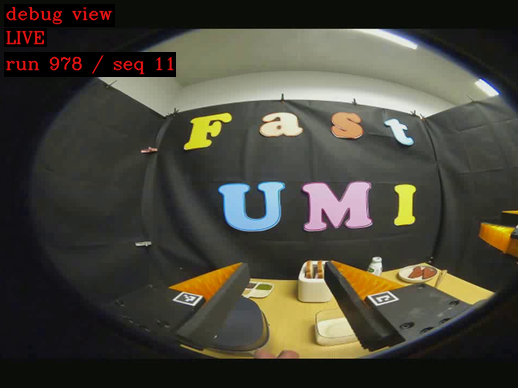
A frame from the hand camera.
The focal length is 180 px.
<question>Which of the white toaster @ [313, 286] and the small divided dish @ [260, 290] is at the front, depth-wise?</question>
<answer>Should be the white toaster.</answer>
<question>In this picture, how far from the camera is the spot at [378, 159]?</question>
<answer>Close to 75.6 cm.</answer>
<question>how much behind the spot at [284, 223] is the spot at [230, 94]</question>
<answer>The spot at [230, 94] is 17.0 cm farther back.</answer>
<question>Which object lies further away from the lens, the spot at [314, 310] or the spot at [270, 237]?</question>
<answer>My answer is the spot at [270, 237].</answer>
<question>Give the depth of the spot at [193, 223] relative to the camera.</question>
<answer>89.5 cm, roughly.</answer>
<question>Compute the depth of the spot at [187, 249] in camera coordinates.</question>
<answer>It's roughly 89.7 cm from the lens.</answer>
